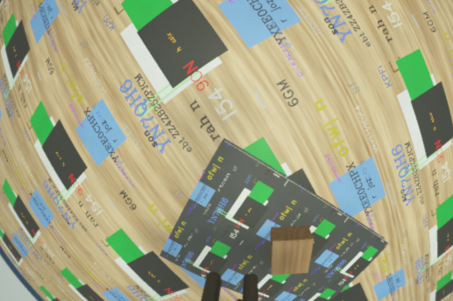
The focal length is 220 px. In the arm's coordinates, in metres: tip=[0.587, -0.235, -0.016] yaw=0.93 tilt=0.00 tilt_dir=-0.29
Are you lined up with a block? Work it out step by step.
Block: pixel (290, 249)
Spot straight below the gripper: (239, 212)
Offset right in the image ~ 0.045 m
Offset up in the image ~ -0.023 m
Image right, in the arm's axes = (cos(yaw), sin(yaw)) = (cos(0.93), sin(0.93)) = (0.598, 0.802)
Image up, in the arm's axes = (-sin(yaw), cos(yaw)) = (-0.802, 0.598)
Move = offset right * image right + offset up * image up = 0.045 * (0.598, 0.802) + (-0.023) * (-0.802, 0.598) = (0.045, 0.022) m
Target = tip + move = (0.587, -0.235) + (0.045, 0.022) = (0.632, -0.213) m
Distance to move = sqrt(0.045**2 + 0.022**2) = 0.050 m
Lined up (within 0.02 m)? 0.050 >= 0.02, so no
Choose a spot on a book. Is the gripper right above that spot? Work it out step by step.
Book: pixel (244, 226)
Spot straight below the gripper: (239, 212)
Offset right in the image ~ 0.004 m
Offset up in the image ~ -0.014 m
Image right, in the arm's axes = (cos(yaw), sin(yaw)) = (cos(0.93), sin(0.93)) = (0.598, 0.802)
Image up, in the arm's axes = (-sin(yaw), cos(yaw)) = (-0.802, 0.598)
Move = offset right * image right + offset up * image up = 0.004 * (0.598, 0.802) + (-0.014) * (-0.802, 0.598) = (0.014, -0.005) m
Target = tip + move = (0.587, -0.235) + (0.014, -0.005) = (0.601, -0.240) m
Distance to move = sqrt(0.014**2 + (-0.005)**2) = 0.015 m
Lined up (within 0.02 m)? 0.015 < 0.02, so yes
